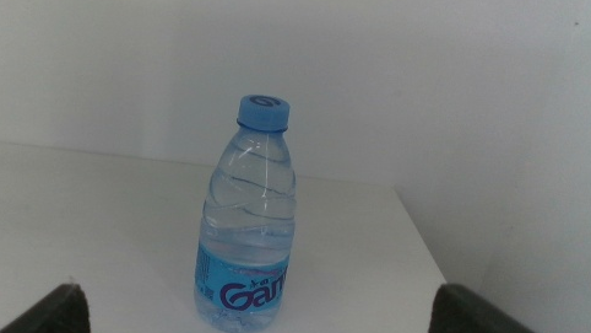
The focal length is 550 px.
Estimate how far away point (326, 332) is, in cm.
41.0
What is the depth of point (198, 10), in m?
0.573
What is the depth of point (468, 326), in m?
0.099
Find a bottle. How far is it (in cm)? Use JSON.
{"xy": [248, 221], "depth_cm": 35.4}
